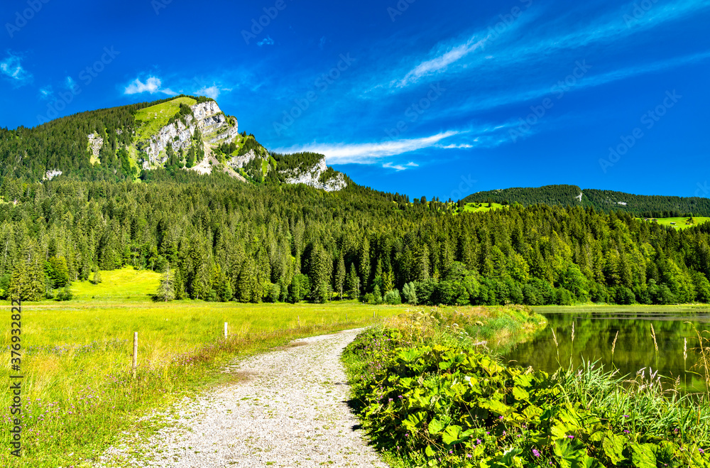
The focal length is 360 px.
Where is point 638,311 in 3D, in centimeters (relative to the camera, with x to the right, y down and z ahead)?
(5904, 1611, 7438)

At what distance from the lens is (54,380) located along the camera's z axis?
34.5 ft

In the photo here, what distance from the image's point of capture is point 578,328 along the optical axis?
38562 millimetres

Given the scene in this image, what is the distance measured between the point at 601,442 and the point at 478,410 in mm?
2182

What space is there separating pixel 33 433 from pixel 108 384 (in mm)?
3325

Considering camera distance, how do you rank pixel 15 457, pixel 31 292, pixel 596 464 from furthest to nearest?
1. pixel 31 292
2. pixel 15 457
3. pixel 596 464

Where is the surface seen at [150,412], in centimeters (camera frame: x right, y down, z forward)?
(-502, 438, 878)

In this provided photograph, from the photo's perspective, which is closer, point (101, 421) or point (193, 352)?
point (101, 421)

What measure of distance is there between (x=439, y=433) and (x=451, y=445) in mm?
356

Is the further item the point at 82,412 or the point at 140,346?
the point at 140,346

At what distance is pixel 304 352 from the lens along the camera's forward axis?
61.2 ft

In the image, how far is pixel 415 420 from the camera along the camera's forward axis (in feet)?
22.0

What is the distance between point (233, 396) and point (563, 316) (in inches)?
2438

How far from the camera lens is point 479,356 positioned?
339 inches

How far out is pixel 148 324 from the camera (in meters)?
29.7

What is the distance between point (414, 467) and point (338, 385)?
6316mm

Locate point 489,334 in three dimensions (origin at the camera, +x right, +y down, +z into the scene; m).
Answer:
(11.06, 8.23, 29.36)

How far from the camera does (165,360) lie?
512 inches

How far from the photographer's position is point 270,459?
636cm

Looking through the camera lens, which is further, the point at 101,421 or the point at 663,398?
the point at 101,421

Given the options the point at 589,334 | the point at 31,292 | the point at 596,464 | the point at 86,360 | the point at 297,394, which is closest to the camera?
the point at 596,464

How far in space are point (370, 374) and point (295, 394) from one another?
8.88 ft

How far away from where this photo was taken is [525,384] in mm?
6227
